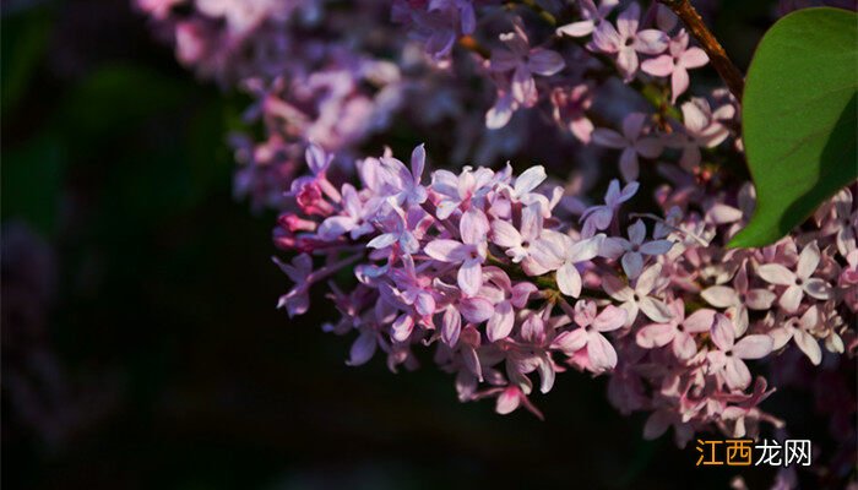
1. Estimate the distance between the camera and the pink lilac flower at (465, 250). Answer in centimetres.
32 centimetres
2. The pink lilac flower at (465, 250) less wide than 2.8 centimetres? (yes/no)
Yes
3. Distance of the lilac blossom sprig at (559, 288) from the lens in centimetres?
32 centimetres
